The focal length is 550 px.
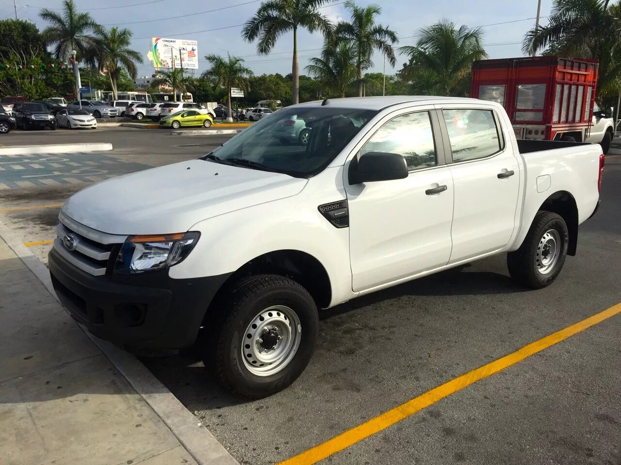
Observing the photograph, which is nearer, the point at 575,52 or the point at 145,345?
the point at 145,345

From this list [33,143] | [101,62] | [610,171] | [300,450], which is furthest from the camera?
[101,62]

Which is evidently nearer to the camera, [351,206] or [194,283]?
[194,283]

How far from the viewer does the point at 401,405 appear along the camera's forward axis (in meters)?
3.43

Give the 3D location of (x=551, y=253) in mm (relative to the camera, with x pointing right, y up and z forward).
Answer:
(2377, -208, 5453)

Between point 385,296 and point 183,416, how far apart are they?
255cm

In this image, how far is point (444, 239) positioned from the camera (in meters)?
4.32

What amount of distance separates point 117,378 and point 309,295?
4.48ft

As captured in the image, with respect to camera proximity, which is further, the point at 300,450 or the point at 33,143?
the point at 33,143

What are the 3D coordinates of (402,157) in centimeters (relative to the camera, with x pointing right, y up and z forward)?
(60, 49, 362)

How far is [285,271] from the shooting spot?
366 centimetres

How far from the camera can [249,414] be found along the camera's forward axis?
131 inches

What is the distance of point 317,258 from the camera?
3.52m

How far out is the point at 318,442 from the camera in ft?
10.0

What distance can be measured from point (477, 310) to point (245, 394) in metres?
2.48

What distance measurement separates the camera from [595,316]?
4816 mm

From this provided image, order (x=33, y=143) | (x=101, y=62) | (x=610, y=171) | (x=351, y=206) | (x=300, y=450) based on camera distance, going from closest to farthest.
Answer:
(x=300, y=450), (x=351, y=206), (x=610, y=171), (x=33, y=143), (x=101, y=62)

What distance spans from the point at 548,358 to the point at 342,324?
1595 mm

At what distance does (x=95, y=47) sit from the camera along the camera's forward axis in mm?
52469

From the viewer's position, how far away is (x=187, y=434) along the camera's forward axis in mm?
3029

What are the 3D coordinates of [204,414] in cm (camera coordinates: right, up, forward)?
(-63, -109, 332)

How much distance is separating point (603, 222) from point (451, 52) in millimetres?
21577

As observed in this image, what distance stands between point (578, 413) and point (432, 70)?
28.0 meters
